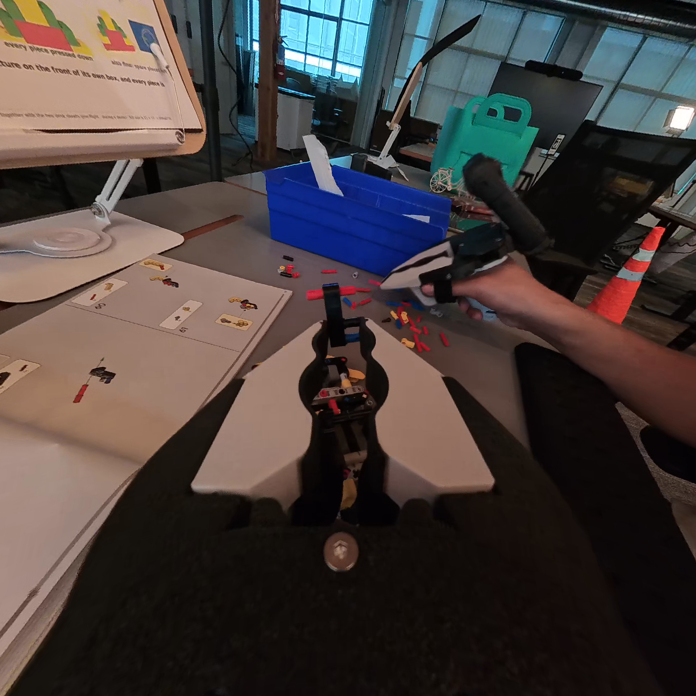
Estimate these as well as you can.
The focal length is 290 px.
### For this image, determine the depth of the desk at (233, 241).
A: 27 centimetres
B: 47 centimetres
B: 47 centimetres

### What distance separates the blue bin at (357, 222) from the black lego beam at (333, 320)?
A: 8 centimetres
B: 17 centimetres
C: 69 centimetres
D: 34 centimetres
D: 34 centimetres

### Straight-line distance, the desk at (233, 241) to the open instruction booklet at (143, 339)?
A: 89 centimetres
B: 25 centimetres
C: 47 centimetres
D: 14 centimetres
B: 25 centimetres

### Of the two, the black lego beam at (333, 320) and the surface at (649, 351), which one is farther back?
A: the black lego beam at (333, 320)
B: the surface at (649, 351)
B: the surface at (649, 351)

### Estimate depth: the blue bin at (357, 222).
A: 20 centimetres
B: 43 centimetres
B: 43 centimetres

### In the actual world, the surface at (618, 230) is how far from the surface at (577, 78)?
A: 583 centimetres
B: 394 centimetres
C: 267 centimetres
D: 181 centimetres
A: 583 centimetres

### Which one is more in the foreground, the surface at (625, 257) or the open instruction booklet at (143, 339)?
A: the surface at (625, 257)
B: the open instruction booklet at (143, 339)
B: the open instruction booklet at (143, 339)

